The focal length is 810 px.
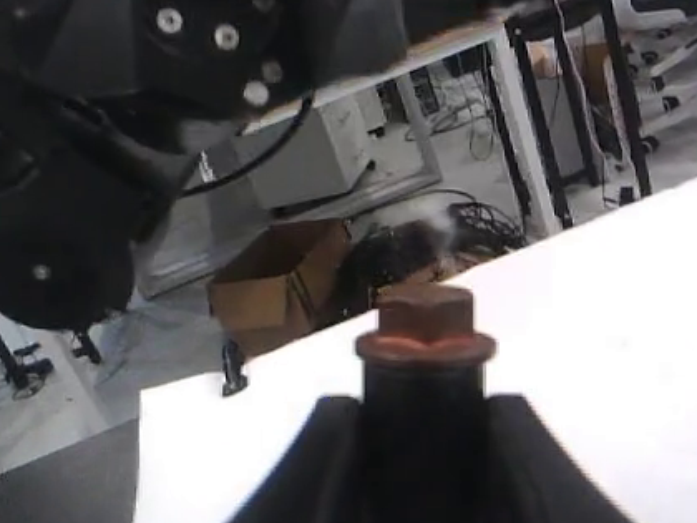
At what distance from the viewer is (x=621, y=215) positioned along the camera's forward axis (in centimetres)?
71.1

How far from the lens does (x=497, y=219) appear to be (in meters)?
2.067

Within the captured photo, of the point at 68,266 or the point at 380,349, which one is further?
the point at 68,266

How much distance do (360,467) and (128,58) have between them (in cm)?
11.2

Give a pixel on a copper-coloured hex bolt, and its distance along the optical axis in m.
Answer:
(424, 324), 0.110 m

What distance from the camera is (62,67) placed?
0.581 ft

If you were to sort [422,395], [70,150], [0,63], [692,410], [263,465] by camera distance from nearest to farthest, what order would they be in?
[422,395] < [0,63] < [70,150] < [692,410] < [263,465]

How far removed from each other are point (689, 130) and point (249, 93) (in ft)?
8.432

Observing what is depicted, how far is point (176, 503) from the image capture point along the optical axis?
1.892 ft

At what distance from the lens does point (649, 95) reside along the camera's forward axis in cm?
277.5

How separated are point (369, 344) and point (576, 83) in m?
2.315

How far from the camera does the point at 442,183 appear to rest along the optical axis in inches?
110.89

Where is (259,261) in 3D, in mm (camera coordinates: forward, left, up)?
(2241, 240, 1)

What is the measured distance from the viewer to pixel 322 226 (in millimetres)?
2239

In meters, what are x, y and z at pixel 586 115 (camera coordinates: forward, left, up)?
(2.302, -0.692, 0.425)

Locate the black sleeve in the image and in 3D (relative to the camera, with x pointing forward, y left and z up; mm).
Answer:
(420, 508), at (106, -9, -32)

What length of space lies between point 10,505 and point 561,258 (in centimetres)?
47.5

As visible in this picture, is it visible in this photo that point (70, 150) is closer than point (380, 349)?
No

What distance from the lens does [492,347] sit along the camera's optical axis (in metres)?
0.111
